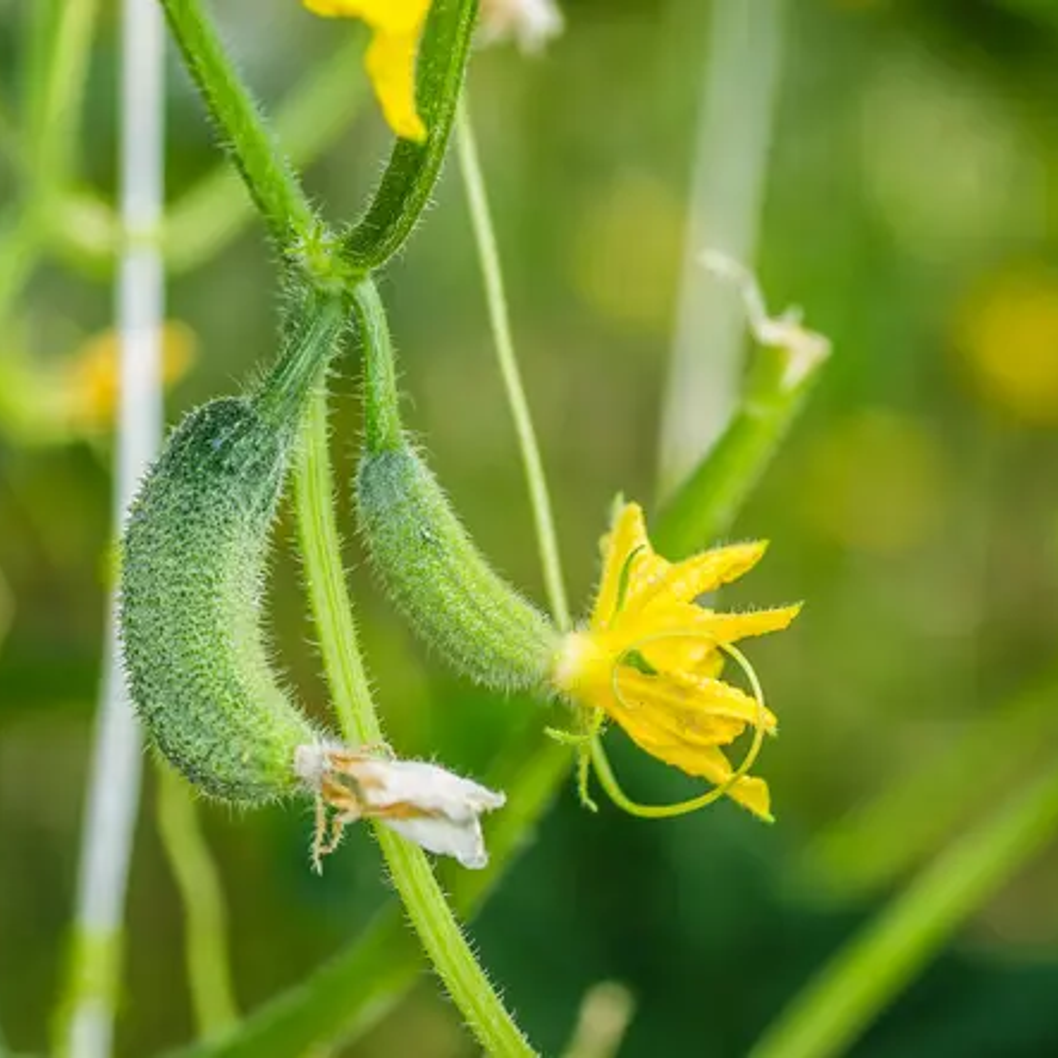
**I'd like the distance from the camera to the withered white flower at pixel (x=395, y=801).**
333 millimeters

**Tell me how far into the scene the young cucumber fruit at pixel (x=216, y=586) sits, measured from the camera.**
343 millimeters

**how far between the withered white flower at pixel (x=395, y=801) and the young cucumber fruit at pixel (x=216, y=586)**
33 millimeters

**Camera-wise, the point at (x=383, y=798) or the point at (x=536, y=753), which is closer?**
the point at (x=383, y=798)

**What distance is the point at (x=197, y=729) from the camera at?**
339 millimeters

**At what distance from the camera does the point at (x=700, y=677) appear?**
355 millimeters

